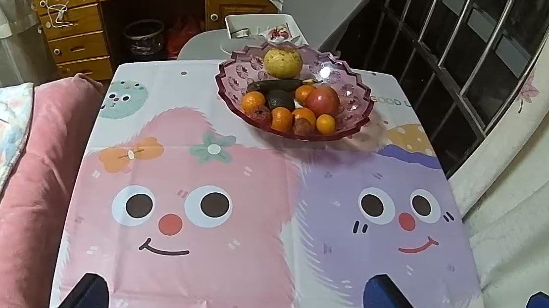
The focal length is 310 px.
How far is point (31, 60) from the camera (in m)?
1.212
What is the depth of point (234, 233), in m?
0.416
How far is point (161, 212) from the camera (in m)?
0.430
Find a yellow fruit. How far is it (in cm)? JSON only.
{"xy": [282, 64], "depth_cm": 51.8}
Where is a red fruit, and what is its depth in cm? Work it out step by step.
Location: (323, 100)
Endpoints: (310, 91), (336, 111)
Size in pixels = √((336 − 310)² + (111 − 91)²) = 33 px
True size ≈ 5.3 cm
Distance = focal length × true size / size in pixels = 310 × 5.3 / 33 = 49.8 cm
